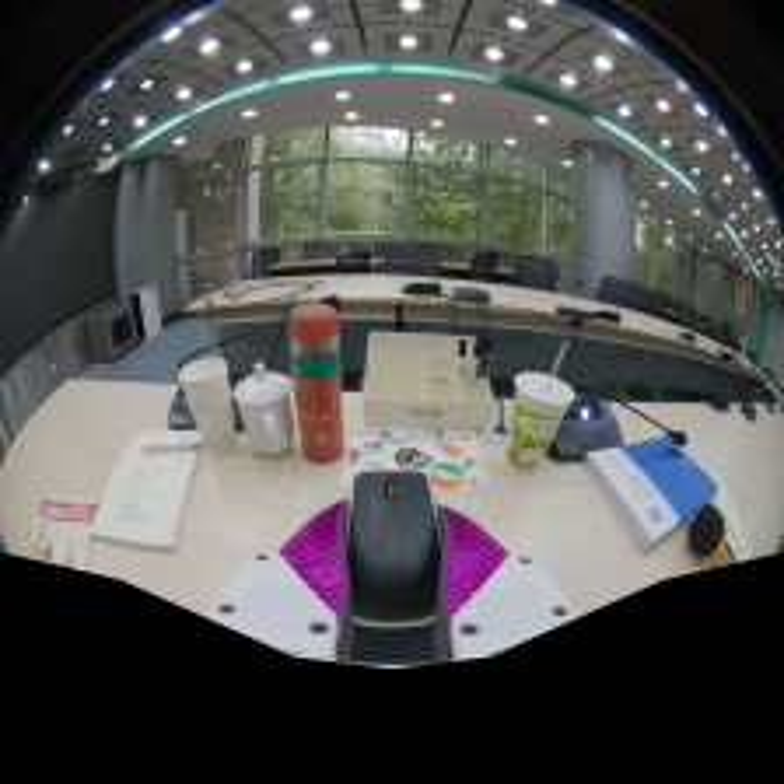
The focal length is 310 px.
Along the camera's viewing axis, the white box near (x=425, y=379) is 54.3 cm out.
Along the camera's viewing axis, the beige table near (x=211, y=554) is 27.7 cm out.
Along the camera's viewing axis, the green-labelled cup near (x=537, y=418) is 37.7 cm out.
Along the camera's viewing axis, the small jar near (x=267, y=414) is 38.7 cm out.
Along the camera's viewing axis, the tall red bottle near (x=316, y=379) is 37.6 cm out.
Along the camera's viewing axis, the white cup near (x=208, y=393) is 38.3 cm out.
